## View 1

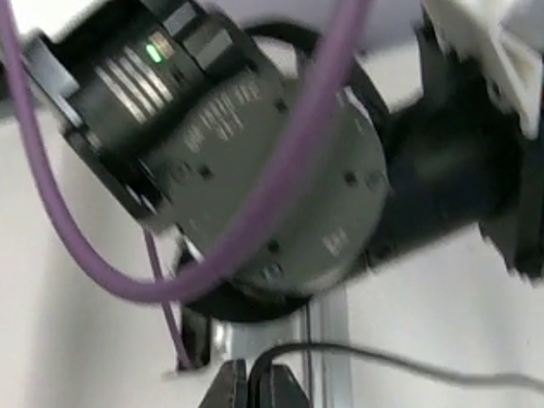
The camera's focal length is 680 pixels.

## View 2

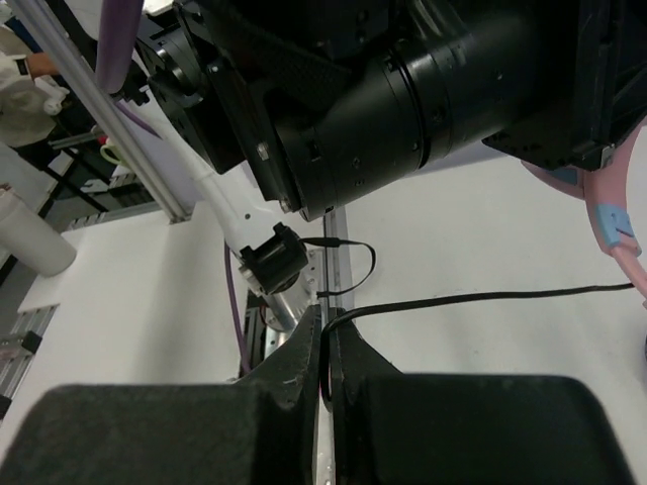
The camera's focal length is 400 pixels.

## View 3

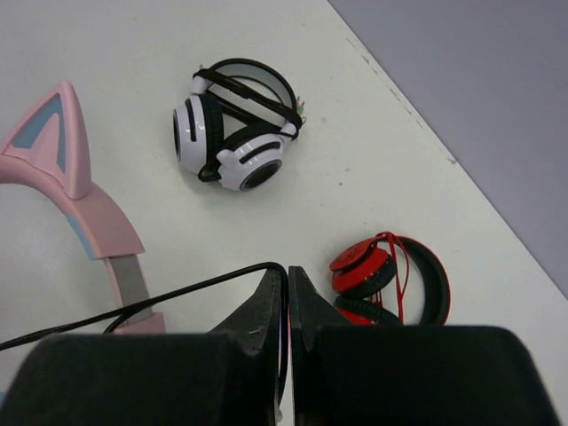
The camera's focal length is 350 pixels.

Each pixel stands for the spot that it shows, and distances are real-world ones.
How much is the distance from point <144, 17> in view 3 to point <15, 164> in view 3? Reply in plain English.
About 46.4 centimeters, straight-line.
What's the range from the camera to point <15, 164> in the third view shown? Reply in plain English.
Roughly 15.9 centimeters.
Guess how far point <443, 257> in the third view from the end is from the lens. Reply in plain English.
Roughly 60.5 centimeters.
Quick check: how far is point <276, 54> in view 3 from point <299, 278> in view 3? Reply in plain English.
It comes to 52.1 centimeters.
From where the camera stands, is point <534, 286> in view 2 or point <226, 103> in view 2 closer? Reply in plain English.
Point <226, 103> in view 2, I think.
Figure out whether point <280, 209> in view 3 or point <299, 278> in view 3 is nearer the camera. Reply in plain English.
point <299, 278> in view 3
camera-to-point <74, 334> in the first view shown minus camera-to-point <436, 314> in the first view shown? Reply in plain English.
Point <74, 334> in the first view shown is 11.8 centimeters farther back.
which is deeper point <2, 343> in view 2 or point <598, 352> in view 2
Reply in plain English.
Point <2, 343> in view 2, I'd say.
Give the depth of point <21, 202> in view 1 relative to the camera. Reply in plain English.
The camera is 83.6 centimeters from point <21, 202> in view 1.
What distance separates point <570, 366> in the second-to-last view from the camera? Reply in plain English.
Roughly 44.6 centimeters.
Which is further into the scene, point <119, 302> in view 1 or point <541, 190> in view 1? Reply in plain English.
Probably point <119, 302> in view 1.
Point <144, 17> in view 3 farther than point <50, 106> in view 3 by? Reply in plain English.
36.6 centimeters.
